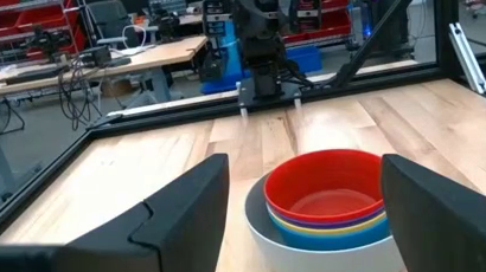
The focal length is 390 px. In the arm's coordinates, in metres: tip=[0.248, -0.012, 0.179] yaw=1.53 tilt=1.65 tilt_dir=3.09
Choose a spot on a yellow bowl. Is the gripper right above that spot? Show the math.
Yellow bowl: pixel (298, 228)
Going straight down, the gripper lands: below the image
Error right in the image: about -0.010 m
Error up in the image: about 0.163 m
Image right, in the arm's axes = (cos(yaw), sin(yaw)) = (cos(1.53), sin(1.53)) = (0.041, 0.999)
Image up, in the arm's axes = (-sin(yaw), cos(yaw)) = (-0.999, 0.041)
Move = error right * image right + error up * image up = -0.010 * (0.041, 0.999) + 0.163 * (-0.999, 0.041) = (-0.163, -0.003) m
New position = tip + move = (0.248, -0.012) + (-0.163, -0.003) = (0.085, -0.015) m
Length of the move = sqrt((-0.163)^2 + (-0.003)^2) = 0.163 m
Lined up (within 0.02 m)? 0.163 >= 0.02, so no
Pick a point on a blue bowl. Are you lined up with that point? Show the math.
Blue bowl: pixel (334, 239)
Going straight down, the gripper lands: below the image
Error right in the image: about 0.017 m
Error up in the image: about 0.150 m
Image right, in the arm's axes = (cos(yaw), sin(yaw)) = (cos(1.53), sin(1.53)) = (0.041, 0.999)
Image up, in the arm's axes = (-sin(yaw), cos(yaw)) = (-0.999, 0.041)
Move = error right * image right + error up * image up = 0.017 * (0.041, 0.999) + 0.150 * (-0.999, 0.041) = (-0.149, 0.023) m
New position = tip + move = (0.248, -0.012) + (-0.149, 0.023) = (0.099, 0.011) m
Length of the move = sqrt((-0.149)^2 + 0.023^2) = 0.151 m
Lined up (within 0.02 m)? 0.151 >= 0.02, so no
